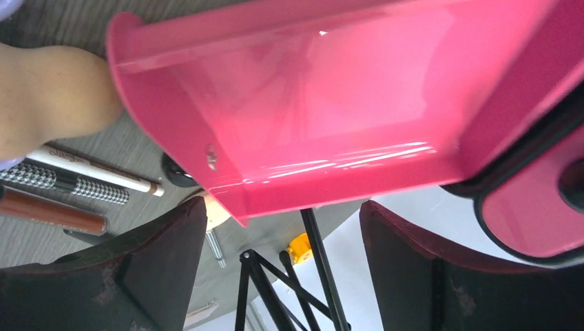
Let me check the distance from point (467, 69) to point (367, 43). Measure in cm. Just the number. 6.6
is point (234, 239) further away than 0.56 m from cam no
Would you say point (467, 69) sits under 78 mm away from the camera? no
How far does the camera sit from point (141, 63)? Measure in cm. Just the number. 10.4
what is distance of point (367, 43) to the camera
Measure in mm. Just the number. 140
